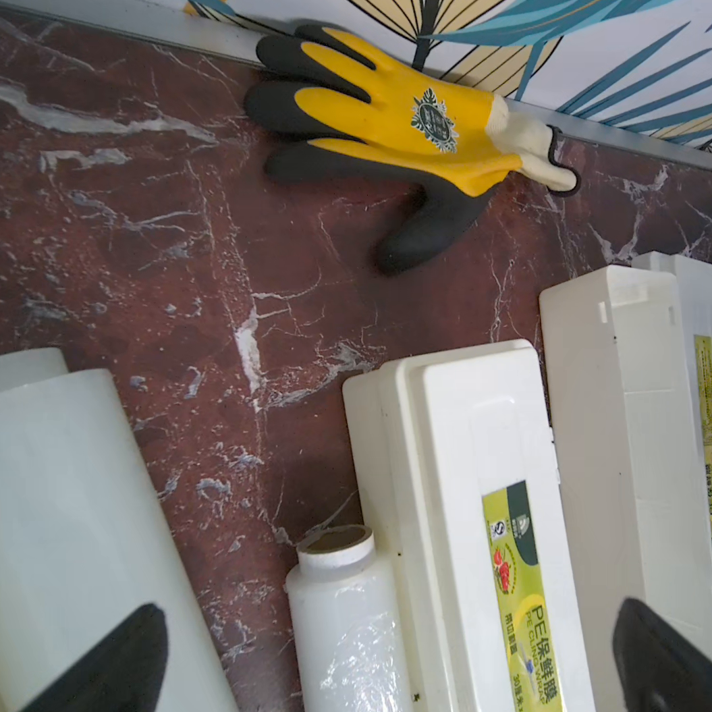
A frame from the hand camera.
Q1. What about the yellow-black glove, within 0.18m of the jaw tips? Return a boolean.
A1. false

